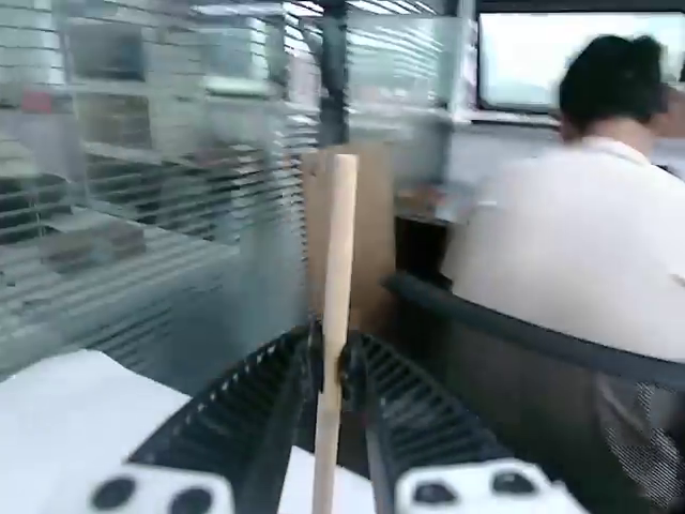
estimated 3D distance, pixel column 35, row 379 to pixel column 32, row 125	0.386 m
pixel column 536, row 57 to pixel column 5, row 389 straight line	2.371 m
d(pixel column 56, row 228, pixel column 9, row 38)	0.294 m
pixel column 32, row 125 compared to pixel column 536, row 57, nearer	pixel column 32, row 125
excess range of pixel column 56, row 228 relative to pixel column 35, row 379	0.112 m
